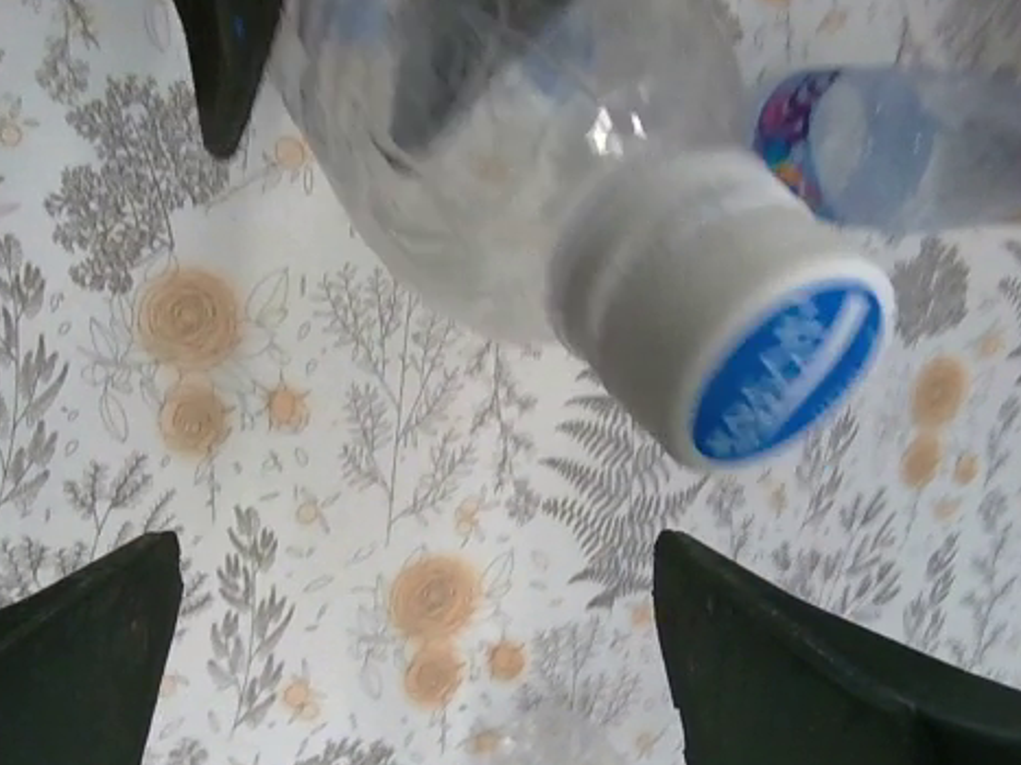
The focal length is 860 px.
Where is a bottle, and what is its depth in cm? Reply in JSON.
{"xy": [886, 147], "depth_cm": 31.7}
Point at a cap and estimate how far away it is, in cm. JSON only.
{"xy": [720, 309], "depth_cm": 8.1}
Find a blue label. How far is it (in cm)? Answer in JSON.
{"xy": [794, 366], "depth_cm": 8.6}
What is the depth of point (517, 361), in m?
0.395
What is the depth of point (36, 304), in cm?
32.5
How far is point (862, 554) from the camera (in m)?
0.496
